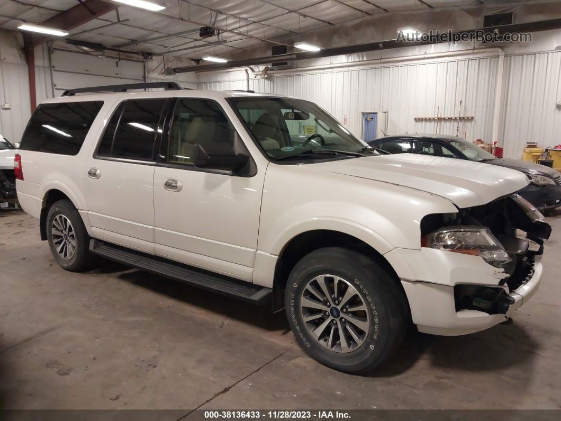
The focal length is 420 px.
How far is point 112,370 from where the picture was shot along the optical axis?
8.99 feet

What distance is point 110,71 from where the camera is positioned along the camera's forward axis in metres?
15.9

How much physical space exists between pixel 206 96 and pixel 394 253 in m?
1.94

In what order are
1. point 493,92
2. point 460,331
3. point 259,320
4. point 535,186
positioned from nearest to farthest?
point 460,331 < point 259,320 < point 535,186 < point 493,92

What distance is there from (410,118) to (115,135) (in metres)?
10.6

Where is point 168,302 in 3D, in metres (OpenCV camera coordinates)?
(-1.04, 0.85, 3.88)

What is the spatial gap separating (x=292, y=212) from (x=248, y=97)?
1190mm

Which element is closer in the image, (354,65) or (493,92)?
(493,92)

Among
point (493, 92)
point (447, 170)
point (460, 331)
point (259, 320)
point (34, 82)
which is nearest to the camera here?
point (460, 331)

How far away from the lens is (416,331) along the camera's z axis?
332 cm

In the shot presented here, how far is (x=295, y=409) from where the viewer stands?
2.35 metres

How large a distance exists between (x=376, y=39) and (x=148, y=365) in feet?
39.8

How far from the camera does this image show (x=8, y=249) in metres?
5.67

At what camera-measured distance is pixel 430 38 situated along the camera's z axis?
1097cm

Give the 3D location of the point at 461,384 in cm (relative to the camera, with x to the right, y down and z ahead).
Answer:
(111, 107, 258)

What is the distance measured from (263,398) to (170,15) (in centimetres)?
1166

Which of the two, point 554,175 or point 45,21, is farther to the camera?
point 45,21

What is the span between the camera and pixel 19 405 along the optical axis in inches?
95.2

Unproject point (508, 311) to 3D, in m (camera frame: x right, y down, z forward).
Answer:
(1.29, 0.57, 2.36)

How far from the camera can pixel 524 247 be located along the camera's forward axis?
2.79 meters

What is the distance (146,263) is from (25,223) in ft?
16.3

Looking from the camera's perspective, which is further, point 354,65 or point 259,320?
point 354,65

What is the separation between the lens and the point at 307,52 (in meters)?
13.4
